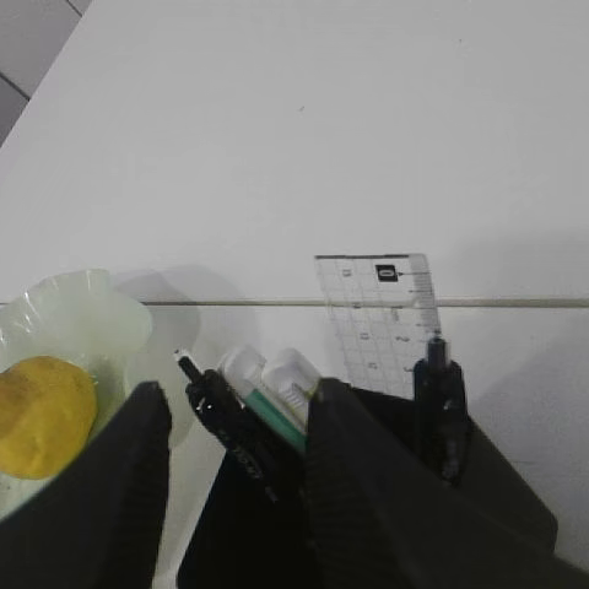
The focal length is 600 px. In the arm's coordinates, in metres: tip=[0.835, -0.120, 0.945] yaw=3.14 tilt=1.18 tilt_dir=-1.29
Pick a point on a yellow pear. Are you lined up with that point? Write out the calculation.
Yellow pear: pixel (32, 411)
Spot straight below the gripper: (468, 557)
Error right in the image ~ -0.217 m
Error up in the image ~ 0.102 m
Image right, in the arm's axes = (cos(yaw), sin(yaw)) = (cos(3.14), sin(3.14)) = (-1.000, 0.002)
Image up, in the arm's axes = (-sin(yaw), cos(yaw)) = (-0.002, -1.000)
Move = error right * image right + error up * image up = -0.217 * (-1.000, 0.002) + 0.102 * (-0.002, -1.000) = (0.217, -0.102) m
Target = tip + move = (0.835, -0.120) + (0.217, -0.102) = (1.052, -0.222) m
Distance to move = sqrt(0.217**2 + (-0.102)**2) = 0.240 m
Lined up (within 0.02 m)? 0.240 >= 0.02, so no
